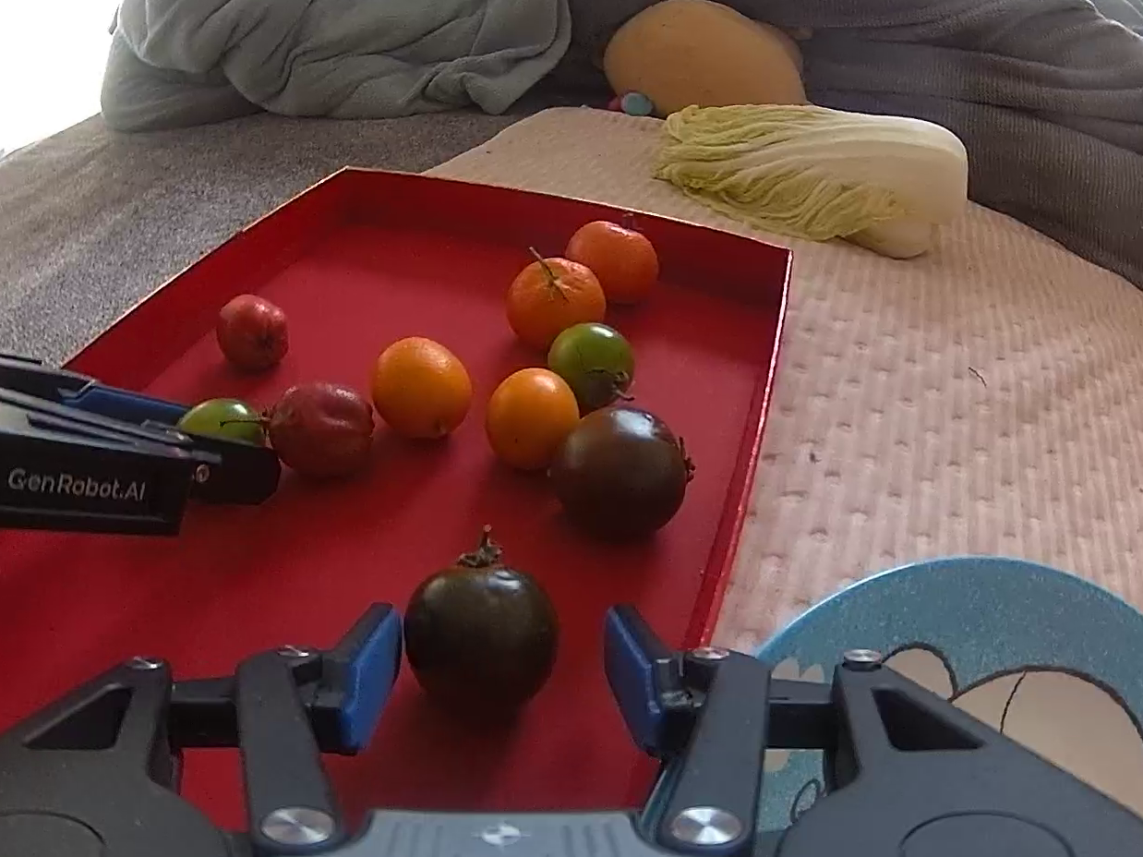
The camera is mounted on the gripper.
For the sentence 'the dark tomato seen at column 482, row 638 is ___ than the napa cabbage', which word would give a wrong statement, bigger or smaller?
bigger
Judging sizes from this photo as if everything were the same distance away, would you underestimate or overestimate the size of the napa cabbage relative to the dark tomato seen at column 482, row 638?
underestimate
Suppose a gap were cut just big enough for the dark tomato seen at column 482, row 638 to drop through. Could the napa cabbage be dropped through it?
no
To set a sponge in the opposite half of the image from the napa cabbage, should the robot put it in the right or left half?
left
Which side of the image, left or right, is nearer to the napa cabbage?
right
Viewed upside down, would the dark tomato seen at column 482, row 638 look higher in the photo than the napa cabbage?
yes
